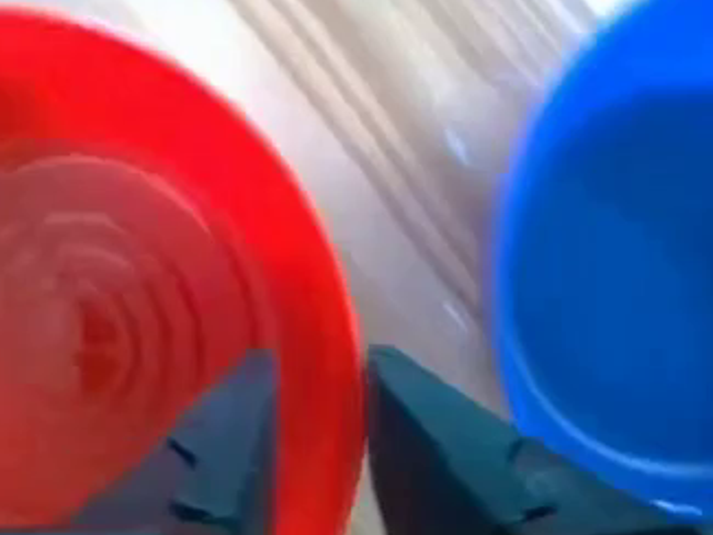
i need the depth for the spot at pixel [516, 292]
It's roughly 161 mm from the lens.
i need the depth for the spot at pixel [503, 137]
It's 163 mm away.
Compute the depth of the spot at pixel [334, 196] in camera coordinates.
Around 159 mm.
Give the depth of the spot at pixel [170, 156] relative to the camera.
Somewhere near 136 mm.
Camera distance of the spot at pixel [692, 505]?
It's roughly 164 mm from the lens.
